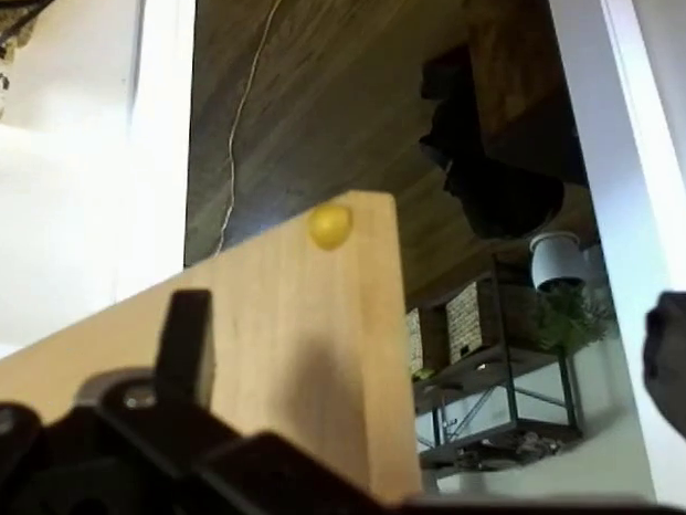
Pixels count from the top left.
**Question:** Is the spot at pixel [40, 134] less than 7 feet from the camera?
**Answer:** Yes

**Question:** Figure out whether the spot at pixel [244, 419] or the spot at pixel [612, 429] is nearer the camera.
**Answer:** The spot at pixel [244, 419]

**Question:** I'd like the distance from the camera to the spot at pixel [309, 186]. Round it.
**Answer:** ~10 feet

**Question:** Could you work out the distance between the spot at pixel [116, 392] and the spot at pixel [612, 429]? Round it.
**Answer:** ~12 feet

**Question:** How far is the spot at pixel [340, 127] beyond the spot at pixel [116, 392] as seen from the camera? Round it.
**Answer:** ~9 feet

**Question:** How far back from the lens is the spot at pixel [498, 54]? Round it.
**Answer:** ~7 feet

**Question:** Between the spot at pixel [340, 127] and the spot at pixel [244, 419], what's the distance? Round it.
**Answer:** ~9 feet

